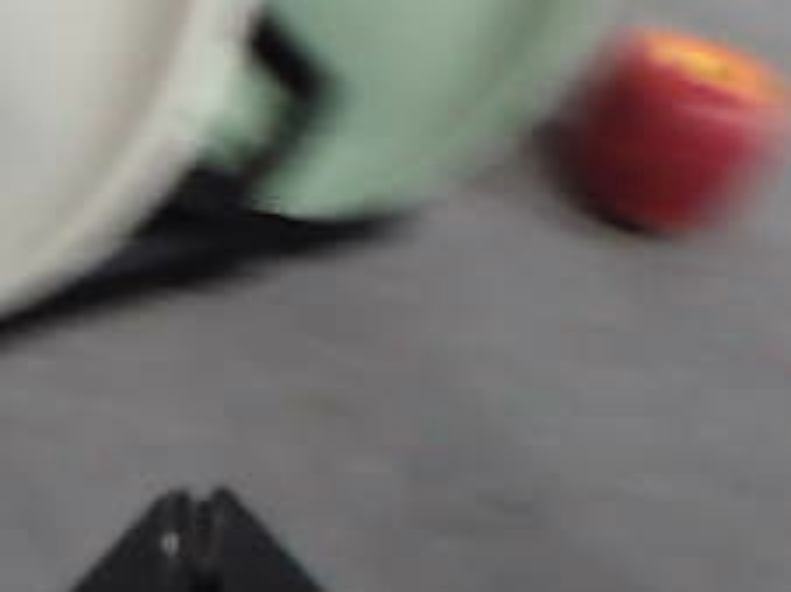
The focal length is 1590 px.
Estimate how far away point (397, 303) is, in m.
0.537
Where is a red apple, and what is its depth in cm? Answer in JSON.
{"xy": [684, 117], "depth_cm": 55.6}
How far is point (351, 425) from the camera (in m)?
0.488
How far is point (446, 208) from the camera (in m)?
0.584
